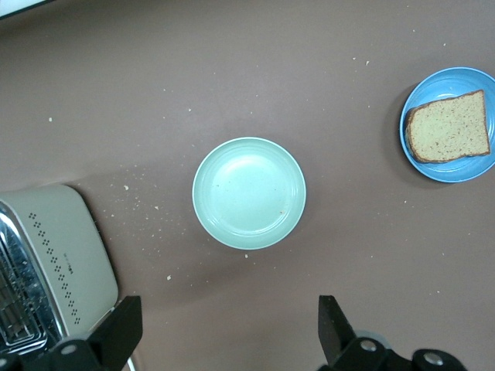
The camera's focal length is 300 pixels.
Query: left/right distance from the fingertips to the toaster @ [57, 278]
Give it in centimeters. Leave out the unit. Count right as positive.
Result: -25.1
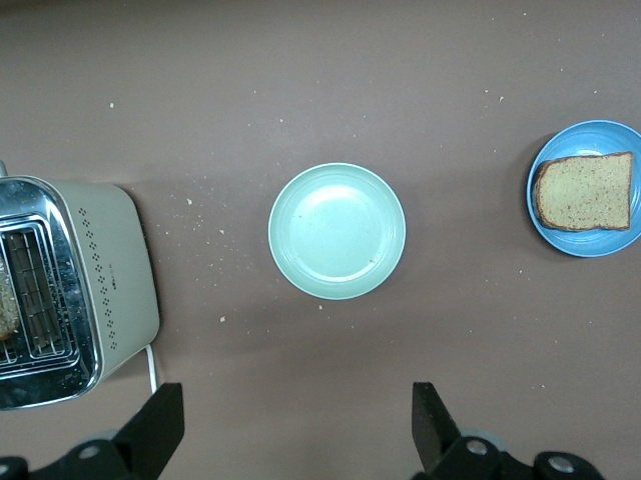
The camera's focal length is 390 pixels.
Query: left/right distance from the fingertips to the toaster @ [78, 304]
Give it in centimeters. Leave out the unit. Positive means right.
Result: -25.0
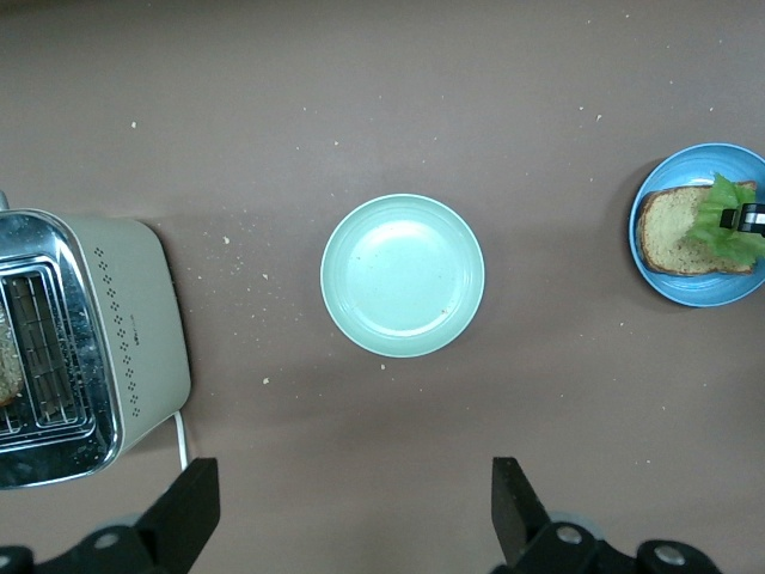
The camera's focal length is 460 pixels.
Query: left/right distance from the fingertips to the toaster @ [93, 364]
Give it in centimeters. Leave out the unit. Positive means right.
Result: -25.0
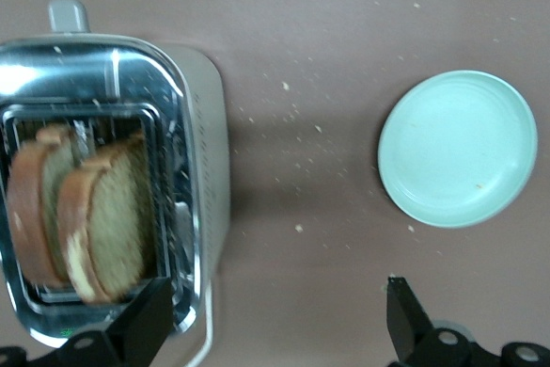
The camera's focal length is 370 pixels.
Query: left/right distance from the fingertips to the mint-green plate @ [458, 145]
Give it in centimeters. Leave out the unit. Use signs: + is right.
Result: +20.8
